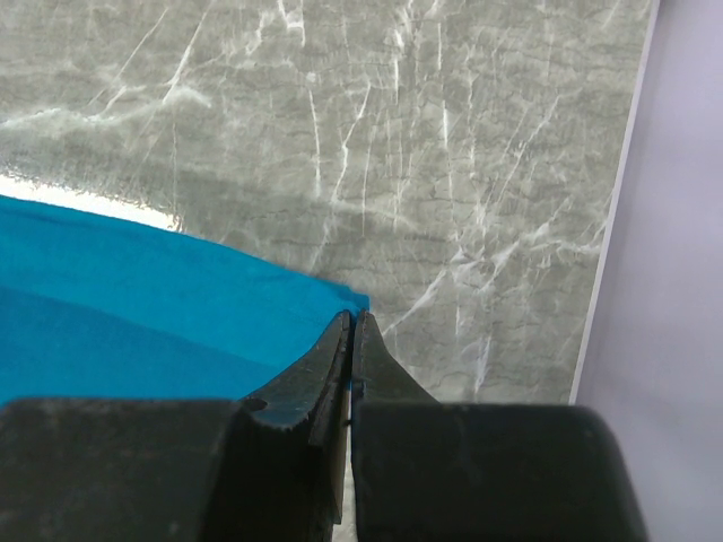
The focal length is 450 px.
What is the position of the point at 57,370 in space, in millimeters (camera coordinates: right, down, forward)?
(-157, 51, 220)

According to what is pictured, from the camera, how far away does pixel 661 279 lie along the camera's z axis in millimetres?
252

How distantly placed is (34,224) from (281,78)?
14.4 cm

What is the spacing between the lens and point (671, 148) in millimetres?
266

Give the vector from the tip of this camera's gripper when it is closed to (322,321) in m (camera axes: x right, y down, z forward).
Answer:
(-0.020, 0.009, 0.086)

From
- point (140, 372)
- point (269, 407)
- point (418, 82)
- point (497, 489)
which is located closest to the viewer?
point (497, 489)

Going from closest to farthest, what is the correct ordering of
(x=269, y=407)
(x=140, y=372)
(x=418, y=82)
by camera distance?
1. (x=269, y=407)
2. (x=140, y=372)
3. (x=418, y=82)

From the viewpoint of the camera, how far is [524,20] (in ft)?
0.845

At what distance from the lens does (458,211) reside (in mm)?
251

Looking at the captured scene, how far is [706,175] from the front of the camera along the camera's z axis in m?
0.243

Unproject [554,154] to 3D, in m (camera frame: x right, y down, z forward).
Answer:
(0.108, -0.067, 0.260)

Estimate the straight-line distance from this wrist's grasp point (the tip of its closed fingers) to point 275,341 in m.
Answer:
0.097

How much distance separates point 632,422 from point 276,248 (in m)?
0.218

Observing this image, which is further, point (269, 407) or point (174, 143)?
point (174, 143)

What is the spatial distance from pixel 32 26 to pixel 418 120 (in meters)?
0.200

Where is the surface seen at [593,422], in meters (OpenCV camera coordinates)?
(0.017, 0.012, 0.034)

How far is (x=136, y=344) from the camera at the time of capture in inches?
8.86

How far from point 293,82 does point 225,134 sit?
4.6 cm

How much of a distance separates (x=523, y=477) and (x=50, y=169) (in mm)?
261

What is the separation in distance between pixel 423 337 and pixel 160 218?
152mm

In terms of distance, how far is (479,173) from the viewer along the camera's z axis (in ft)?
0.829

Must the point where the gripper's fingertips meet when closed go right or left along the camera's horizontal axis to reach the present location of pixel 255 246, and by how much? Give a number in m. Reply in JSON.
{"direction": "left", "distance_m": 0.055}

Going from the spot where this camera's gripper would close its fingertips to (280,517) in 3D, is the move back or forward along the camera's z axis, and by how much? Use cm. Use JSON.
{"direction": "back", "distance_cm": 9.8}

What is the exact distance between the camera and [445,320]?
0.818 feet

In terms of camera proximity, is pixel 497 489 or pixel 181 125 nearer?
pixel 497 489

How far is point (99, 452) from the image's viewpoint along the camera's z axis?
0.032 meters
